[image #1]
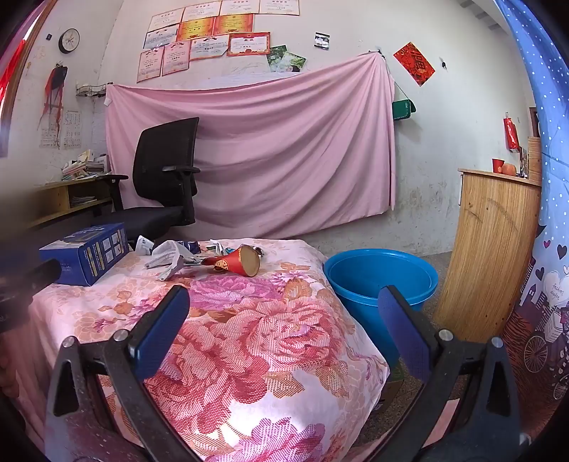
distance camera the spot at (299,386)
~0.134 m
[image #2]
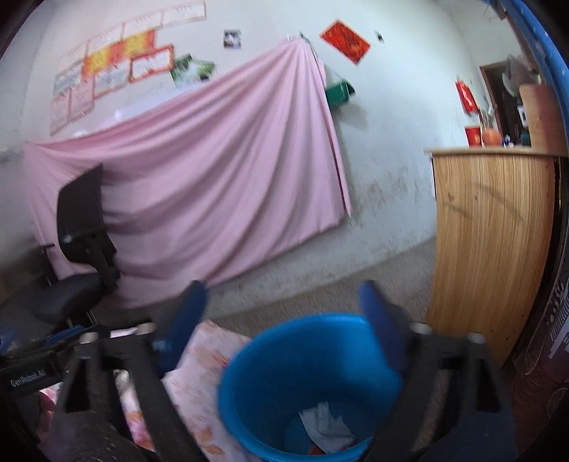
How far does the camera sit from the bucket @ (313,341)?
~0.352 m
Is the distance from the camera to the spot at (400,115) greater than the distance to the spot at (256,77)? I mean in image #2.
Yes
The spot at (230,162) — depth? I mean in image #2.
~1.011 m
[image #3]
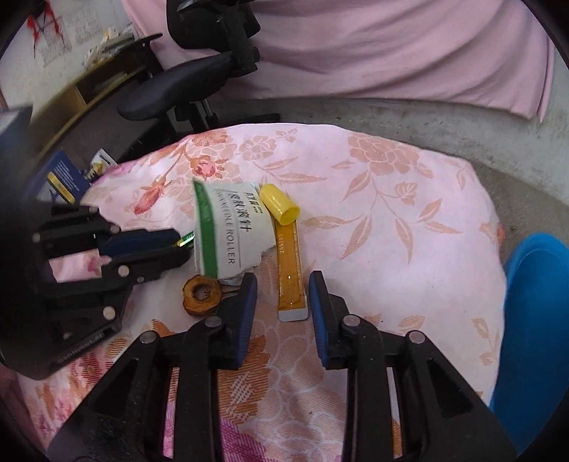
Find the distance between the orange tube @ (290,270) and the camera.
~0.118 m
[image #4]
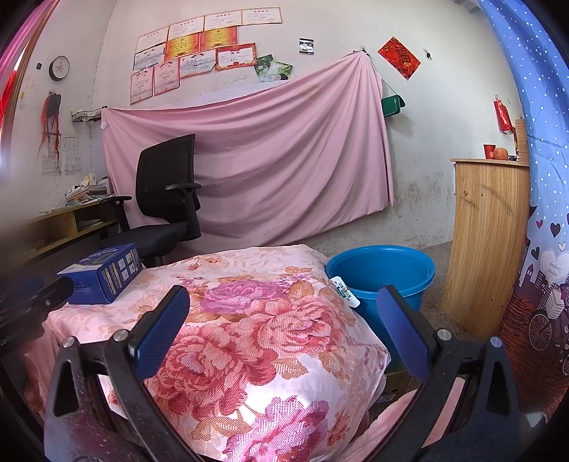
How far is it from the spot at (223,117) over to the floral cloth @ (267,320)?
~1.234 m
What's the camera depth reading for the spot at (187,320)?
~0.260 m
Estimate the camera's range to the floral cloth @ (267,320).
~0.260 m
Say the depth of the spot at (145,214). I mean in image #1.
~0.868 m
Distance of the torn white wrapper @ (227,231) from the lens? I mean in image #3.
~0.116 m
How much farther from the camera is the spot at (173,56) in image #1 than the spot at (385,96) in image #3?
0.333 m
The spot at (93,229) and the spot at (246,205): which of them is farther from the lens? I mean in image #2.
The spot at (246,205)
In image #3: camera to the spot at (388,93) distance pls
~0.669 m
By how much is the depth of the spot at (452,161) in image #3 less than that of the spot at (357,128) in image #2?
1.051 m
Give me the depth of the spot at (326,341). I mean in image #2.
~0.349 m
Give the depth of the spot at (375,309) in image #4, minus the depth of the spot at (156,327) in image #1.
0.302 m
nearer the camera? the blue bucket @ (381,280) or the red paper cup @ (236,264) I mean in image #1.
The red paper cup
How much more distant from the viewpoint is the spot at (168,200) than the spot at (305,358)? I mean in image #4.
~0.935 m
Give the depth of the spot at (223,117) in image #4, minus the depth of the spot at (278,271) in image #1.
0.789 m
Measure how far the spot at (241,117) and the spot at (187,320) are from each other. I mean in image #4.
~1.206 m
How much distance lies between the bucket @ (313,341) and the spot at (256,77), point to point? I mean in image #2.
~1.193 m
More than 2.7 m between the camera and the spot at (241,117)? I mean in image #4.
No
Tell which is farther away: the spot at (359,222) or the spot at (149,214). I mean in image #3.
The spot at (149,214)
